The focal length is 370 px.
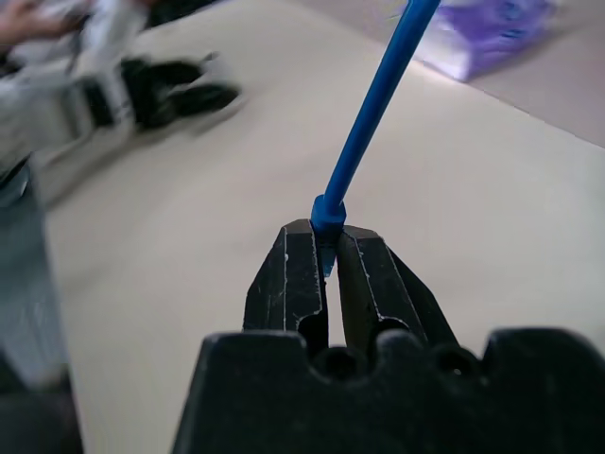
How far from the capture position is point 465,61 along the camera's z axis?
0.344 m

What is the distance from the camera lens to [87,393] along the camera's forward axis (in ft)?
0.694

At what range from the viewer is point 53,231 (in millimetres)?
319

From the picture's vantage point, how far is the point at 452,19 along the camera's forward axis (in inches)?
13.32

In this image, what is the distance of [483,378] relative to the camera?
5.4 cm

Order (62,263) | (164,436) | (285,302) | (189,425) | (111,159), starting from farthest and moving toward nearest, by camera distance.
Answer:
(111,159)
(62,263)
(164,436)
(285,302)
(189,425)

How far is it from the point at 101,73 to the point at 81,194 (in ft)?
0.396

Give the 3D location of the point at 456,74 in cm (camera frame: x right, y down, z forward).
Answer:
(15.2, -14.8, 36.1)

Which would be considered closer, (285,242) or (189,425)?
(189,425)

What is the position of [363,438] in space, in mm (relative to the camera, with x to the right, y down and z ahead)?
(8, 25, 44)

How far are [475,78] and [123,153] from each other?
1.212 ft

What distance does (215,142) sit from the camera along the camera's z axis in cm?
37.4

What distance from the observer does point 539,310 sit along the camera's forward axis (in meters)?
0.209

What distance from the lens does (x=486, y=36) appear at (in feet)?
1.115

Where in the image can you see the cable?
[372, 113]

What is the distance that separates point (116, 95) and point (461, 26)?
13.31 inches

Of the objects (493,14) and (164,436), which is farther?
(493,14)

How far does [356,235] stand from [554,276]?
0.192 metres
